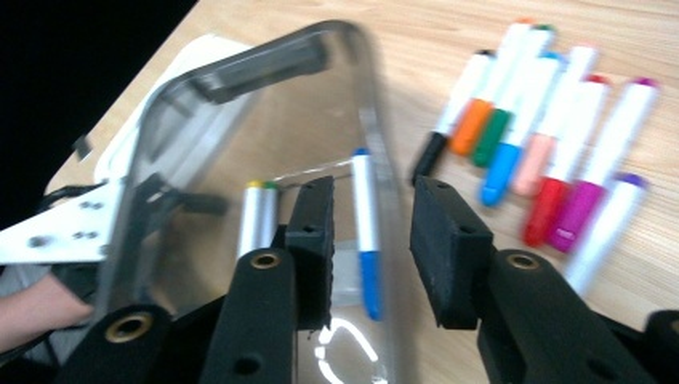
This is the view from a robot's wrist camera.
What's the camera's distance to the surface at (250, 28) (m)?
It's 0.452 metres away.

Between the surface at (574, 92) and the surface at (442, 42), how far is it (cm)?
It comes to 12.6 centimetres.

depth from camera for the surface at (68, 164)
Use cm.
Its depth is about 49.2 centimetres.

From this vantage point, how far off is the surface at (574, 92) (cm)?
Depth: 25.0 centimetres.

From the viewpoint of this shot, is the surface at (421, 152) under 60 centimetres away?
yes

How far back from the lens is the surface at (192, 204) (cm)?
I'd say 33.4 centimetres.

